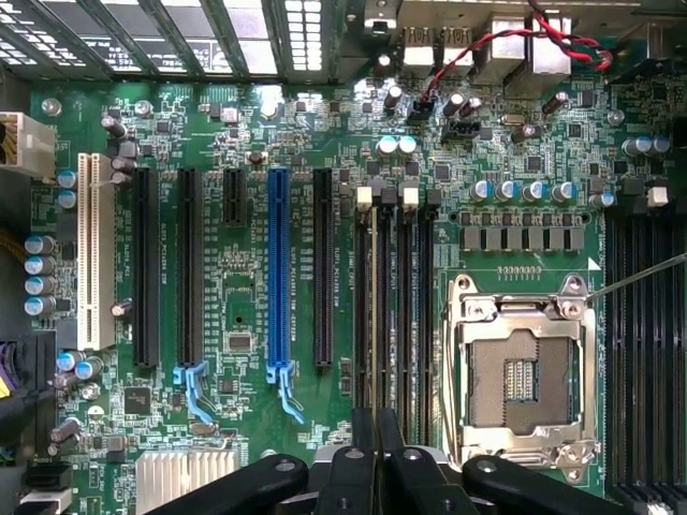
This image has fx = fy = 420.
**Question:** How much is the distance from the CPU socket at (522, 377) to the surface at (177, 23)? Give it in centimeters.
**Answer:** 21.3

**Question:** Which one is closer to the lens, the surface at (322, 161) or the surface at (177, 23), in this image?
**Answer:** surface at (177, 23)

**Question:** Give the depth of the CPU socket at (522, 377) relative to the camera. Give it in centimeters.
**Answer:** 20.5

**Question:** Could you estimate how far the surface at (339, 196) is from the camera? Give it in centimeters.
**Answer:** 20.3

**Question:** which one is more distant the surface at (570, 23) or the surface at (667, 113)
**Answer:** surface at (667, 113)

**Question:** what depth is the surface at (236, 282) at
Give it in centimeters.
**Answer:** 20.1

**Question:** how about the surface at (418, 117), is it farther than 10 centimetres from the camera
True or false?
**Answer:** True

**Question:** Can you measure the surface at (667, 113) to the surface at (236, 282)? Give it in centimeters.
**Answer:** 23.1

